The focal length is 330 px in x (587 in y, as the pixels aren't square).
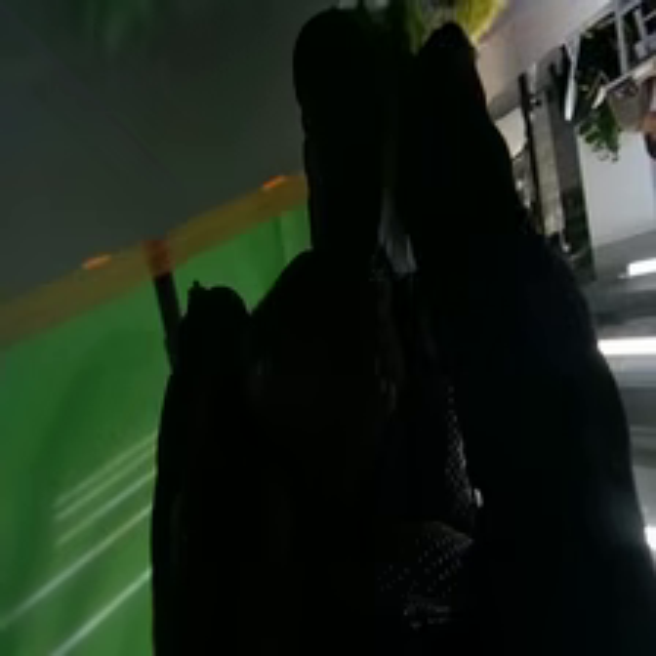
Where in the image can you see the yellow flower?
[475,16]

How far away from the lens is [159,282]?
40.0cm
